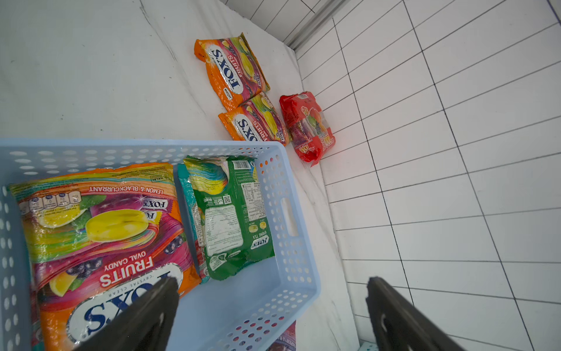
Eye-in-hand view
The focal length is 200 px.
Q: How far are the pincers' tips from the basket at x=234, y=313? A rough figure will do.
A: about 26 cm
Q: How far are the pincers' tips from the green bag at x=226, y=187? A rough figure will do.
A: about 23 cm
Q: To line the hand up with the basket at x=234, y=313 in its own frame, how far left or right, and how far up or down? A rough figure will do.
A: left 6 cm, down 23 cm
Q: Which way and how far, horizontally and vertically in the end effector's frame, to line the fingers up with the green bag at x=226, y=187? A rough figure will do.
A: left 7 cm, down 7 cm
